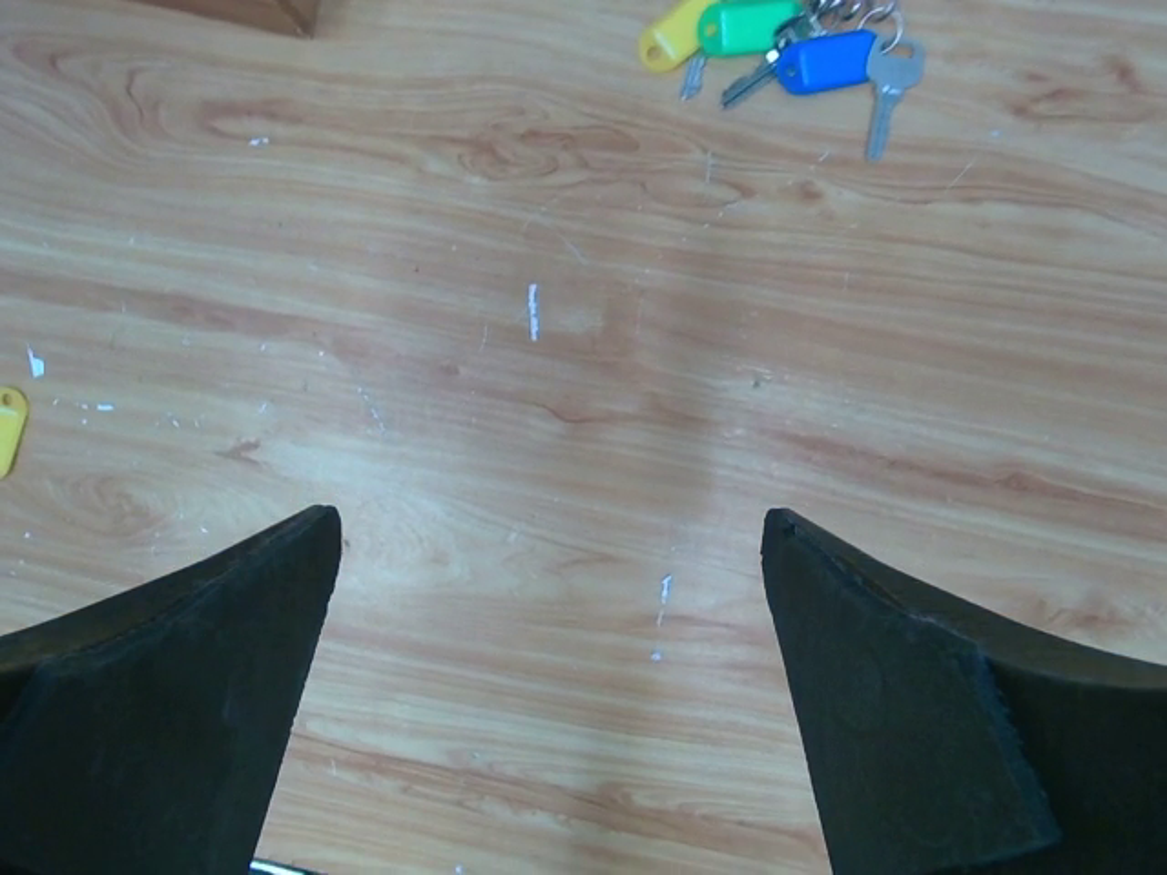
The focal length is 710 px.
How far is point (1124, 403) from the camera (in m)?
0.311
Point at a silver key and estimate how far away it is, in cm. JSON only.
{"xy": [894, 73], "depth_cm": 30.9}
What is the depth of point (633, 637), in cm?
33.5
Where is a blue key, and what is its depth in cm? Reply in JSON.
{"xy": [821, 64], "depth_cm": 30.7}
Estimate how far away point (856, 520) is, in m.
0.323
